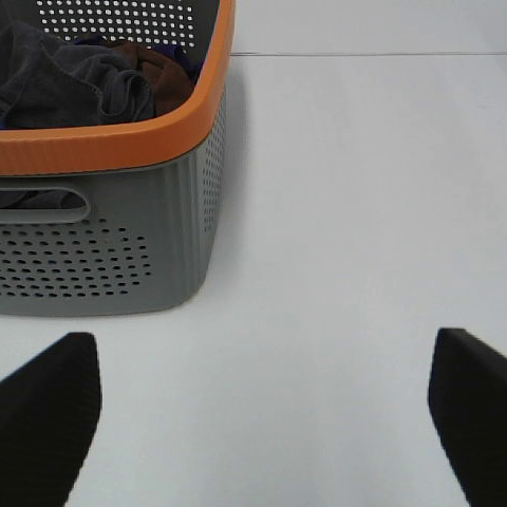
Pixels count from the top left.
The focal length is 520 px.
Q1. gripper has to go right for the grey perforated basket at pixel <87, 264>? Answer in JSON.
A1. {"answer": false}

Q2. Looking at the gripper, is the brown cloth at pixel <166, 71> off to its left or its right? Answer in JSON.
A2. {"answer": "left"}

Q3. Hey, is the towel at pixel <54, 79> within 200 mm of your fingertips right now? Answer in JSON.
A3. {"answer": false}

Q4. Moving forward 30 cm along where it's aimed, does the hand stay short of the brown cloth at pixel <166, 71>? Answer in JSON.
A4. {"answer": true}

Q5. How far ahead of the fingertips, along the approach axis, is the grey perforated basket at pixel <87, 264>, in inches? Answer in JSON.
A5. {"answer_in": 9.1}

